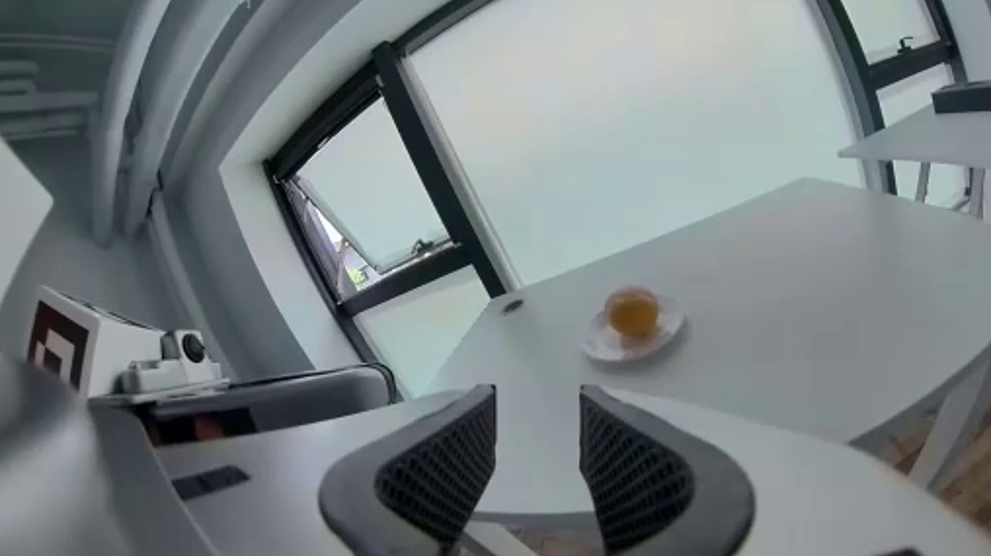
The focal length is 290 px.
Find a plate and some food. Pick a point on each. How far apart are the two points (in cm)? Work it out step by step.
Plate: at (605, 348), depth ≈ 38.2 cm
Food: at (633, 309), depth ≈ 35.2 cm
Gap across the image ≈ 6.7 cm
Depth gap = 38.2 - 35.2 = 3.0 cm
Distance = sqrt(gap across the image^2 + depth gap^2) = sqrt(6.7^2 + 3.0^2) = 7.3 cm
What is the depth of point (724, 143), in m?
0.921
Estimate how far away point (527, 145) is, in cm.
104.2
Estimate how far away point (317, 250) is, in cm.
130.1
